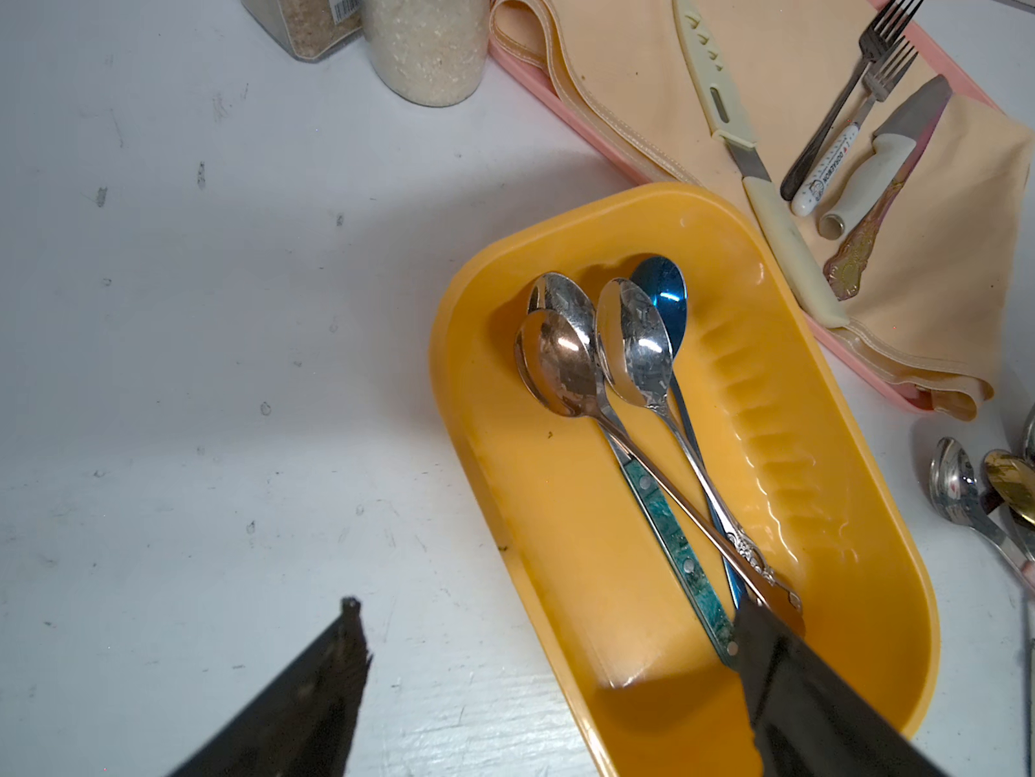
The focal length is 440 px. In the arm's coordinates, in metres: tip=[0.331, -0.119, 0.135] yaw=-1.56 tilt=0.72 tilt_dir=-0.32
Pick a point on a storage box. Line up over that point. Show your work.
Storage box: pixel (537, 539)
Where the gripper would land: (503, 568)
Offset right in the picture ≈ 0.028 m
Offset up in the picture ≈ 0.001 m
Picture right, in the arm's axes = (cos(yaw), sin(yaw)) = (cos(-1.56), sin(-1.56)) = (0.011, -1.000)
Picture up, in the arm's axes = (-sin(yaw), cos(yaw)) = (1.000, 0.011)
Move = offset right · picture right + offset up · picture up = 0.028 · (0.011, -1.000) + 0.001 · (1.000, 0.011) = (0.001, -0.028) m
Goal = tip + move = (0.331, -0.119) + (0.001, -0.028) = (0.332, -0.147) m
Length of the move = √(0.001² + (-0.028)²) = 0.028 m
Lined up already (within 0.02 m)? 0.028 ≥ 0.02, so no
